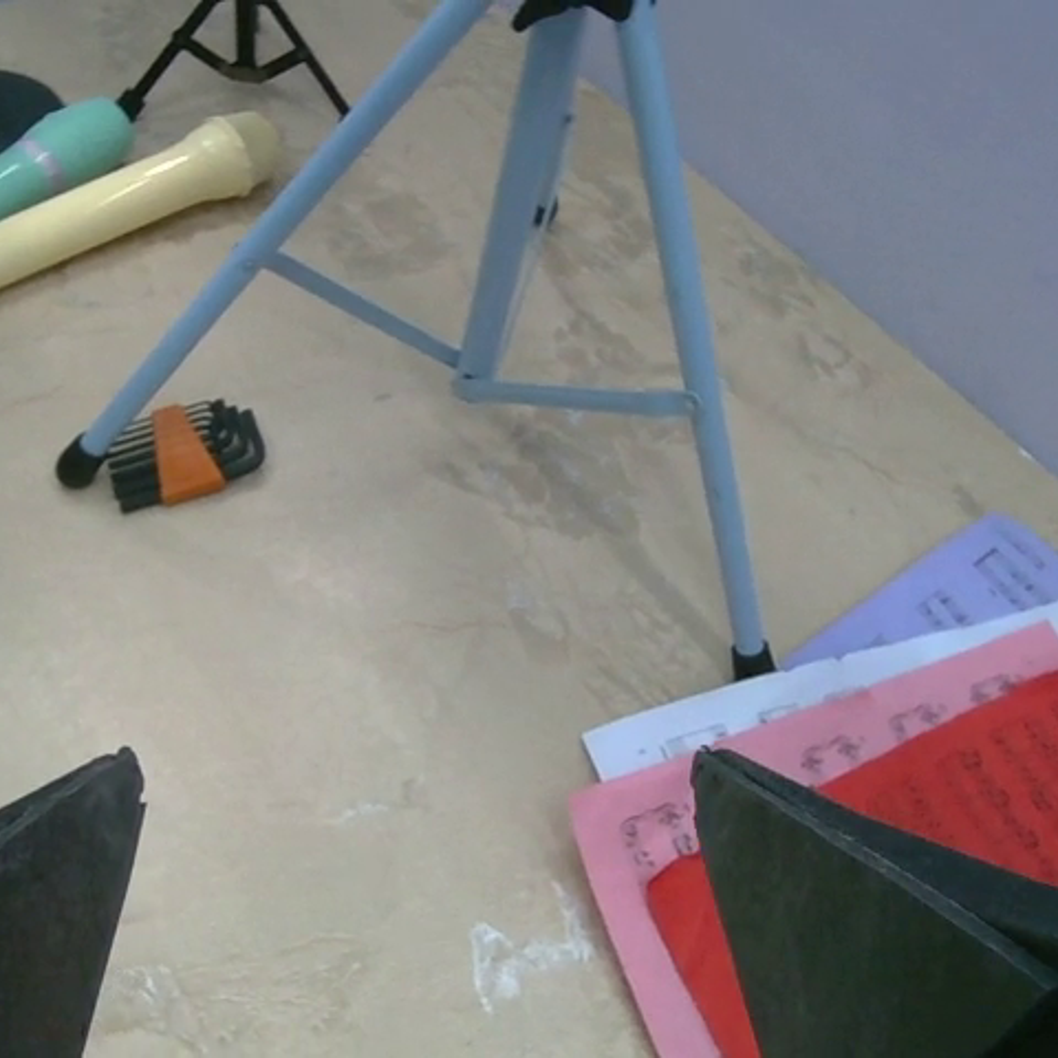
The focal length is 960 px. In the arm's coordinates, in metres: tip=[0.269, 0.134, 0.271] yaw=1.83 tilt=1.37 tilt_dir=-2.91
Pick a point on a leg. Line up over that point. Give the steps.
Leg: pixel (651, 109)
Going straight down, the gripper lands at: (330, 1049)
Error right in the image ≈ 0.086 m
Error up in the image ≈ 0.260 m
Image right, in the arm's axes = (cos(yaw), sin(yaw)) = (cos(1.83), sin(1.83)) = (-0.256, 0.967)
Image up, in the arm's axes = (-sin(yaw), cos(yaw)) = (-0.967, -0.256)
Move = error right × image right + error up × image up = 0.086 × (-0.256, 0.967) + 0.260 × (-0.967, -0.256) = (-0.273, 0.017) m
New position = tip + move = (0.269, 0.134) + (-0.273, 0.017) = (-0.004, 0.151) m
Length of the move = √((-0.273)² + 0.017²) = 0.274 m
Lined up before moving (within 0.02 m)? 0.274 ≥ 0.02, so no
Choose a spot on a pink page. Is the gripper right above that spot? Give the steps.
Pink page: pixel (631, 814)
Going straight down, the gripper lands at: (330, 1049)
Error right in the image ≈ 0.119 m
Error up in the image ≈ 0.086 m
Image right, in the arm's axes = (cos(yaw), sin(yaw)) = (cos(1.83), sin(1.83)) = (-0.256, 0.967)
Image up, in the arm's axes = (-sin(yaw), cos(yaw)) = (-0.967, -0.256)
Move = error right × image right + error up × image up = 0.119 × (-0.256, 0.967) + 0.086 × (-0.967, -0.256) = (-0.114, 0.093) m
New position = tip + move = (0.269, 0.134) + (-0.114, 0.093) = (0.155, 0.227) m
Length of the move = √((-0.114)² + 0.093²) = 0.147 m
Lined up (within 0.02 m)? 0.147 ≥ 0.02, so no
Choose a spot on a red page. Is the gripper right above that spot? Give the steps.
Red page: pixel (1048, 783)
Going straight down, the gripper lands at: (330, 1049)
Error right in the image ≈ 0.332 m
Error up in the image ≈ 0.113 m
Image right, in the arm's axes = (cos(yaw), sin(yaw)) = (cos(1.83), sin(1.83)) = (-0.256, 0.967)
Image up, in the arm's axes = (-sin(yaw), cos(yaw)) = (-0.967, -0.256)
Move = error right × image right + error up × image up = 0.332 × (-0.256, 0.967) + 0.113 × (-0.967, -0.256) = (-0.194, 0.292) m
New position = tip + move = (0.269, 0.134) + (-0.194, 0.292) = (0.075, 0.426) m
Length of the move = √((-0.194)² + 0.292²) = 0.351 m
Lined up (within 0.02 m)? 0.351 ≥ 0.02, so no
